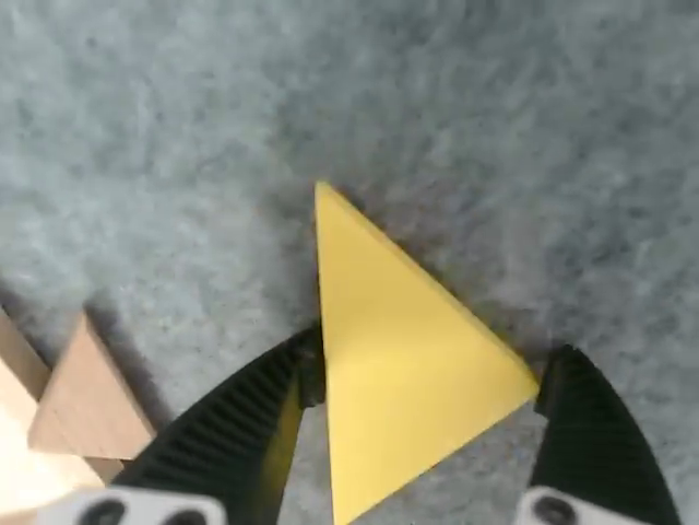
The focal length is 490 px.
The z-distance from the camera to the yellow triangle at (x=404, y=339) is 10.4 centimeters.
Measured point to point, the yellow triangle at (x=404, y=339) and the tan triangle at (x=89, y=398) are 7.5 centimeters apart.
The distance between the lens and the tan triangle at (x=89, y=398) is 11.5 centimeters.
